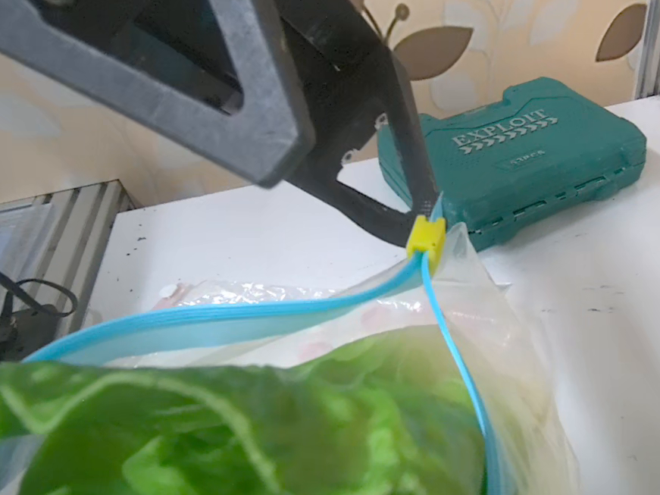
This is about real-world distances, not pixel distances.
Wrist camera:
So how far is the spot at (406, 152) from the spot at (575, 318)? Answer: 10.3 in
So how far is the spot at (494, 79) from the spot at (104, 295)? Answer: 20.5 in
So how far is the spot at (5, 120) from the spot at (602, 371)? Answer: 26.8 in
